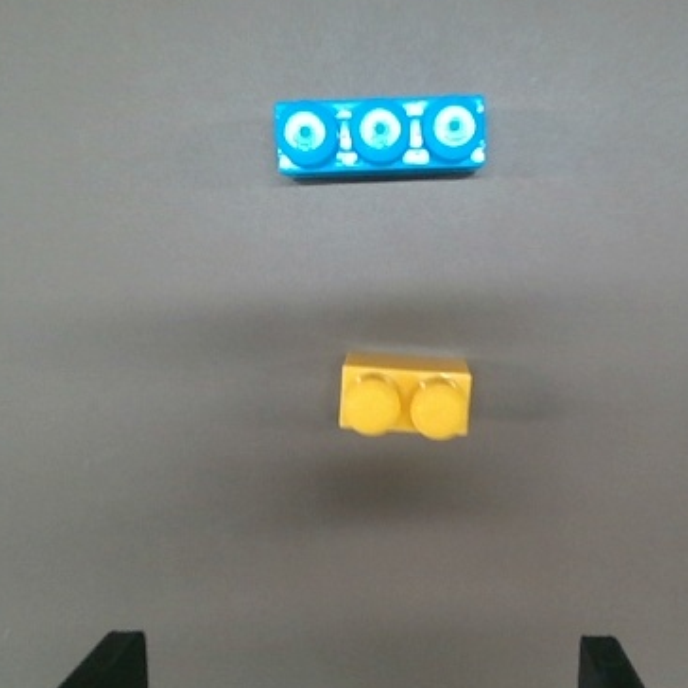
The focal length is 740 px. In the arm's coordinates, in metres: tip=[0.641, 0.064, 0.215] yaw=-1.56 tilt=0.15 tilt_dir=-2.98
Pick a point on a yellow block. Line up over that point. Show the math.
Yellow block: at (407, 397)
Where the gripper would land: (380, 417)
Gap right in the picture: about 0.013 m
Gap up in the picture: about 0.006 m
Picture right, in the arm's axes = (cos(yaw), sin(yaw)) = (cos(-1.56), sin(-1.56)) = (0.011, -1.000)
Picture up, in the arm's axes = (-sin(yaw), cos(yaw)) = (1.000, 0.011)
Move = gap right * picture right + gap up * picture up = 0.013 * (0.011, -1.000) + 0.006 * (1.000, 0.011) = (0.006, -0.013) m
Target = tip + move = (0.641, 0.064) + (0.006, -0.013) = (0.647, 0.051) m
Length of the move = sqrt(0.006^2 + (-0.013)^2) = 0.014 m
Lined up already (within 0.02 m)? 0.014 < 0.02, so yes
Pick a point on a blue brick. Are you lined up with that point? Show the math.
Blue brick: at (378, 140)
Where the gripper would land: (380, 417)
Gap right in the picture: about 0.003 m
Gap up in the picture: about 0.123 m
Picture right, in the arm's axes = (cos(yaw), sin(yaw)) = (cos(-1.56), sin(-1.56)) = (0.011, -1.000)
Picture up, in the arm's axes = (-sin(yaw), cos(yaw)) = (1.000, 0.011)
Move = gap right * picture right + gap up * picture up = 0.003 * (0.011, -1.000) + 0.123 * (1.000, 0.011) = (0.123, -0.002) m
Target = tip + move = (0.641, 0.064) + (0.123, -0.002) = (0.764, 0.062) m
Length of the move = sqrt(0.123^2 + (-0.002)^2) = 0.123 m
Lined up (within 0.02 m)? 0.123 >= 0.02, so no
